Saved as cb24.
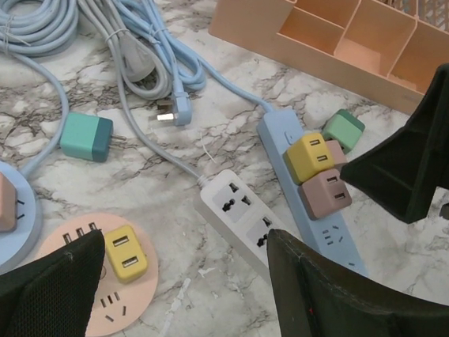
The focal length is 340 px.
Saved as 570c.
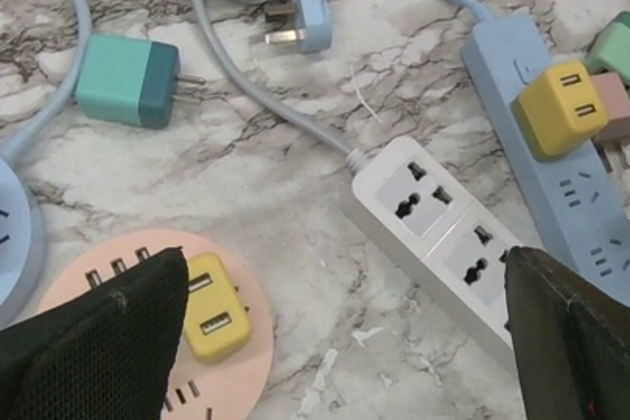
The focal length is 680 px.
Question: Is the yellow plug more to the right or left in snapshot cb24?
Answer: left

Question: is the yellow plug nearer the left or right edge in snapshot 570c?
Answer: right

